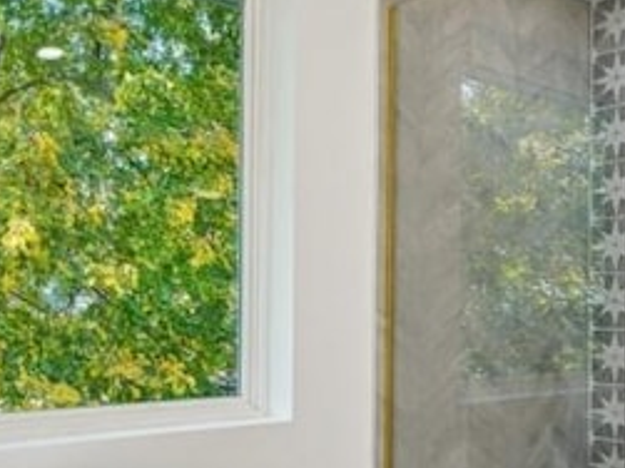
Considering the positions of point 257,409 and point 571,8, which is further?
point 571,8

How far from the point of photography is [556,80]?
3.08 metres

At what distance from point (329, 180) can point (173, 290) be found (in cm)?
67

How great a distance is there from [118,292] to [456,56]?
4.92 ft

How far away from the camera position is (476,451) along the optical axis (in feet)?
9.57

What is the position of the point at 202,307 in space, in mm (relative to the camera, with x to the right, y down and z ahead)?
(-373, 247, 2569)

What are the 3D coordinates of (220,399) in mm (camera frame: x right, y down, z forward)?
(-315, 559, 2571)

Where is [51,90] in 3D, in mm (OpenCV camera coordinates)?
(-767, -418, 2225)

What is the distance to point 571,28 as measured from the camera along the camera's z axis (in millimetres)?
3155

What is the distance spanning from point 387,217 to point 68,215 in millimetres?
1192

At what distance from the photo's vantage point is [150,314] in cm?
242

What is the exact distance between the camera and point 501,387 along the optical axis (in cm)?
294

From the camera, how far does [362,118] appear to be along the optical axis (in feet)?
9.46

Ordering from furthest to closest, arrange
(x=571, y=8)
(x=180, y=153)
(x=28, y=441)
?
1. (x=571, y=8)
2. (x=180, y=153)
3. (x=28, y=441)

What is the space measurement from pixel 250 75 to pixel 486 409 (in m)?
1.47

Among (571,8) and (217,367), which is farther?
(571,8)

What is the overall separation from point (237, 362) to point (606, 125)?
68.3 inches

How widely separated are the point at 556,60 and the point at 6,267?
84.3 inches

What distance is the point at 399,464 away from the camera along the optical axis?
2835 millimetres

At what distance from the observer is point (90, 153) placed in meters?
2.30

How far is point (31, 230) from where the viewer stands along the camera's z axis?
2.14m

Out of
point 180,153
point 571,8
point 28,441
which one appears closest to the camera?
point 28,441
